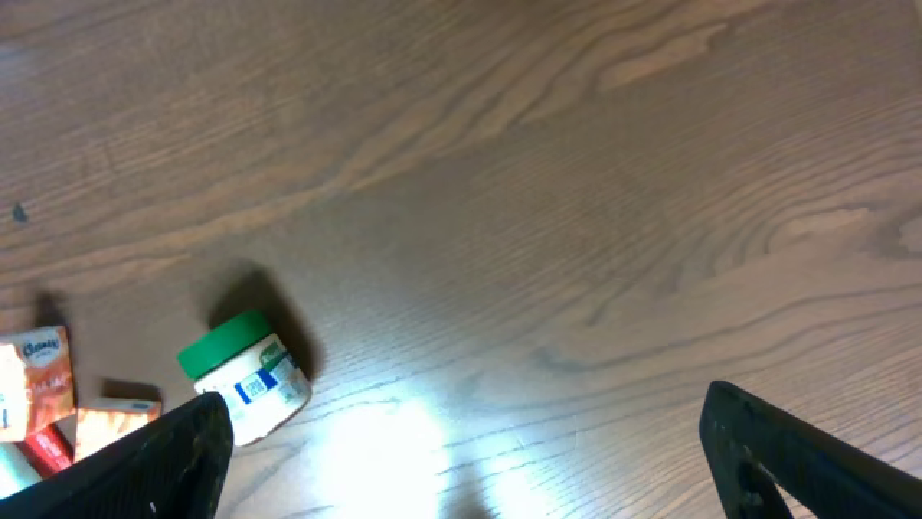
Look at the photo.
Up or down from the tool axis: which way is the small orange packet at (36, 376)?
down
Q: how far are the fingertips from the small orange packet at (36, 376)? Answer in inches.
16.1 inches
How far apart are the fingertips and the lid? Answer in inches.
11.5 inches
